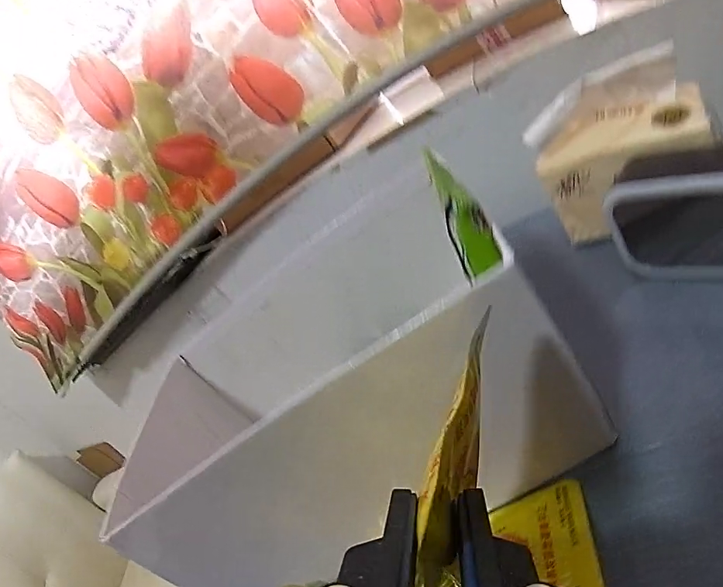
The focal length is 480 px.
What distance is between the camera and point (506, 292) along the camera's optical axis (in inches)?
6.31

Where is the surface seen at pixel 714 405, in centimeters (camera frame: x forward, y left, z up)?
(17.6, -16.6, -4.7)

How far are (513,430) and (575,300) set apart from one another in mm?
147

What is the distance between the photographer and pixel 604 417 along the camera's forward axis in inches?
7.57

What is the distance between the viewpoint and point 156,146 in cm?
53.8

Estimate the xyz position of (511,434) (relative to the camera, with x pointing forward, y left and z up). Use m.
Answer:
(0.192, -0.064, -0.060)

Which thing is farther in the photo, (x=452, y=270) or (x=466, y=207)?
(x=452, y=270)

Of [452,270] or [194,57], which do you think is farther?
[194,57]

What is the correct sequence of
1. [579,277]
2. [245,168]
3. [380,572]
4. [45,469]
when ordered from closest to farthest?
[380,572], [579,277], [245,168], [45,469]

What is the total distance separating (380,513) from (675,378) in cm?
16.7

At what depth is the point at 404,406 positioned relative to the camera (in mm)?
183

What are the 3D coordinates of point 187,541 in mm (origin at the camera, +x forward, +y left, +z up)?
(226, 102, -131)

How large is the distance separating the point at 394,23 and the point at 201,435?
16.94 inches

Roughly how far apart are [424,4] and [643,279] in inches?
13.52

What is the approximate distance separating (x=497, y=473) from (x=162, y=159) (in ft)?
1.743

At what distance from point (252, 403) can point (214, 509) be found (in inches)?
8.94

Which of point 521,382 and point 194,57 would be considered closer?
point 521,382

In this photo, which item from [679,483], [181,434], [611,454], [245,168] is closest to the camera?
[679,483]

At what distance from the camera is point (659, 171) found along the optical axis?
0.232 m

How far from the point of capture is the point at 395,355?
17.2 centimetres

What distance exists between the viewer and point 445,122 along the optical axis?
0.484m

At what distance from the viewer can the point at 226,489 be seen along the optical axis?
20.5 cm

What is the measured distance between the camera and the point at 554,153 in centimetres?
31.1
